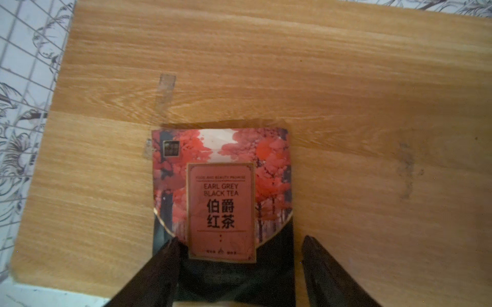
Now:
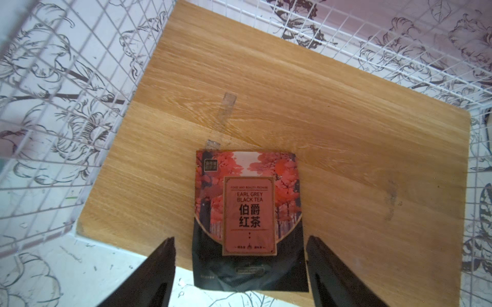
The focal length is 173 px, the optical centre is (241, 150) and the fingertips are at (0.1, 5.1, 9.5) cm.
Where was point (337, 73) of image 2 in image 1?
[306, 13]
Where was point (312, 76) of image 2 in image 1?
[272, 25]
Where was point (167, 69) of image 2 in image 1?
[85, 62]
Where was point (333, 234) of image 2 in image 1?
[329, 230]
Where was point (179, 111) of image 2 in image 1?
[107, 111]
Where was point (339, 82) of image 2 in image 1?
[311, 25]
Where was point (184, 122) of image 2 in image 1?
[115, 124]
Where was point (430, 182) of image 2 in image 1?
[462, 134]
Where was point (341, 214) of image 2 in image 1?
[336, 202]
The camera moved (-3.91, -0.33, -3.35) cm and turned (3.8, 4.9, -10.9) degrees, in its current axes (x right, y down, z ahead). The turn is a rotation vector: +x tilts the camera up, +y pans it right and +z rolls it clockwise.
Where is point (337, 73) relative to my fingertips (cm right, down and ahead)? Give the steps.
Match in image 1: (306, 13)
Lens distortion: small
Without the rotation = (306, 13) rotated by (-3.8, -4.9, 10.9) degrees = (309, 47)
Disparity in x = 309 - 337 = -28 px
Pixels from centre = 309 - 241 = 68 px
Depth = (focal length · move right - pixels from centre · move ahead) / disparity = (173 · (-3.91) - 68 · (-3.35)) / (-28) = (-676.43 - (-227.8)) / (-28) = -448.63 / (-28) = 16.0 cm
Right of the camera ≈ 8.9 cm
Down from the camera ≈ -6.6 cm
From the fingertips = (right, down, depth) - fingertips = (8.9, -6.6, 16.0) - (0.1, 5.1, 9.5) = (8.8, -11.7, 6.5) cm
Is that point where the fingertips would close? no
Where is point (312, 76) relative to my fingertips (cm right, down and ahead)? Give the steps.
Match in image 1: (272, 25)
Lens distortion: small
Without the rotation = (272, 25) rotated by (-3.8, -4.9, 10.9) degrees = (277, 50)
Disparity in x = 277 - 312 = -35 px
Pixels from centre = 277 - 241 = 36 px
Depth = (focal length · move right - pixels from centre · move ahead) / disparity = (173 · (-3.91) - 36 · (-3.35)) / (-35) = (-676.43 - (-120.6)) / (-35) = -555.83 / (-35) = 15.9 cm
Right of the camera ≈ 6.5 cm
Down from the camera ≈ -6.4 cm
From the fingertips = (right, down, depth) - fingertips = (6.5, -6.4, 15.9) - (0.1, 5.1, 9.5) = (6.4, -11.5, 6.4) cm
Is that point where the fingertips would close? no
